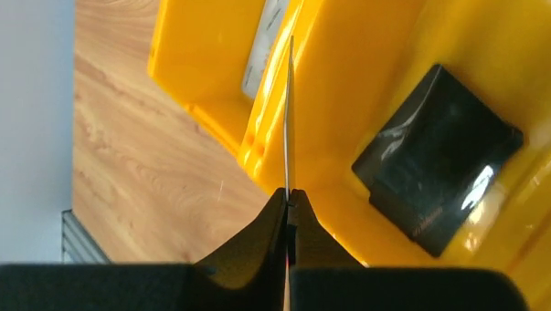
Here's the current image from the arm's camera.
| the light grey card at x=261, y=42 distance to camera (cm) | 29.1 |
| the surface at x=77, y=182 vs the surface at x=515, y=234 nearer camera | surface at x=515, y=234 |
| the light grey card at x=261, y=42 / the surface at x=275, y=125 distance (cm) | 12.6 |
